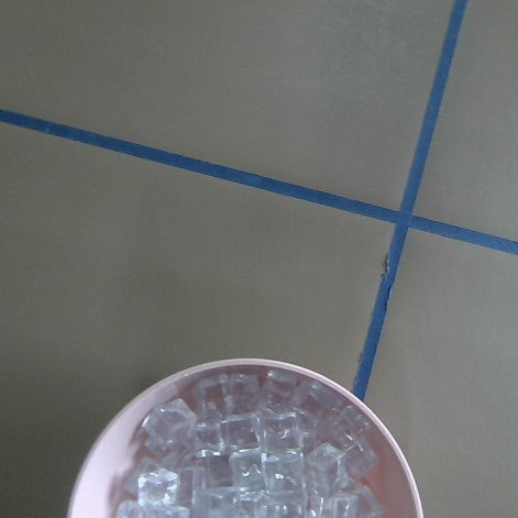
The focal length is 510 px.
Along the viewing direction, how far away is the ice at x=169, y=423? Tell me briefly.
From where the picture was taken, the ice at x=169, y=423 is about 32.7 centimetres away.
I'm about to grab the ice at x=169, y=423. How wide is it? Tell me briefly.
Measured across, the ice at x=169, y=423 comes to 3.0 centimetres.
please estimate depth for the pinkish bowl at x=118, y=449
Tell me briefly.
In this image, the depth of the pinkish bowl at x=118, y=449 is roughly 31.8 centimetres.
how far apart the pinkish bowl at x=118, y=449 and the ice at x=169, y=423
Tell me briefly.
The Euclidean distance from the pinkish bowl at x=118, y=449 to the ice at x=169, y=423 measures 3.4 centimetres.
